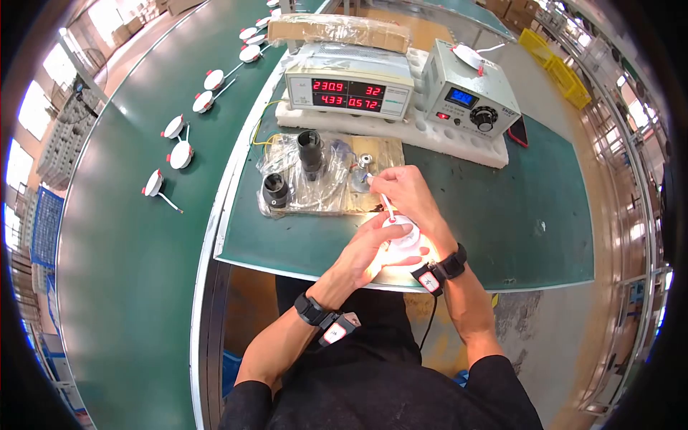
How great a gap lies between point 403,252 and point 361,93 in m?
0.270

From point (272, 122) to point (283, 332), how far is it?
43.1cm

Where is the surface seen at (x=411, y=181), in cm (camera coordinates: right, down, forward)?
(10.7, -4.7, 32.7)

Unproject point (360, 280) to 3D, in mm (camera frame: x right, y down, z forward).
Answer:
(26, 100, 310)

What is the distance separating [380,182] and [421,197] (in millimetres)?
76

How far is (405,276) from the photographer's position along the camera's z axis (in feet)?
1.208

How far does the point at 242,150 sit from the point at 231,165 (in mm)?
42

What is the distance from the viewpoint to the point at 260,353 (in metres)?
0.270

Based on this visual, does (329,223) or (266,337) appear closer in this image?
(266,337)

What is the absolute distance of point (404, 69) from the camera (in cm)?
31.5

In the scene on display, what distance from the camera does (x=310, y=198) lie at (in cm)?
38.2

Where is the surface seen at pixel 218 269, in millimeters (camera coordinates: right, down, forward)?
(-275, 127, 422)

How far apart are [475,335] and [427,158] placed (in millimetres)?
373

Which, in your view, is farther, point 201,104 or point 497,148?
point 201,104

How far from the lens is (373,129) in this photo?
425 millimetres

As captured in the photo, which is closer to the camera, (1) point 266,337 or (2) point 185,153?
(1) point 266,337

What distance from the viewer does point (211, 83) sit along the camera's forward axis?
1.677ft

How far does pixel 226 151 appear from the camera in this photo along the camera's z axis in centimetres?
46.3

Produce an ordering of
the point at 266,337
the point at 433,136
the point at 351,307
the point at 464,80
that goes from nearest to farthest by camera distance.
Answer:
the point at 266,337 → the point at 464,80 → the point at 433,136 → the point at 351,307

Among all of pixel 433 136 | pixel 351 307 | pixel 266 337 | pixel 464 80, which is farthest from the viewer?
pixel 351 307

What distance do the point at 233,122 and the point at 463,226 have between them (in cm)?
60.0

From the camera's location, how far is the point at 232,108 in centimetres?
51.0

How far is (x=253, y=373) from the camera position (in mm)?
261
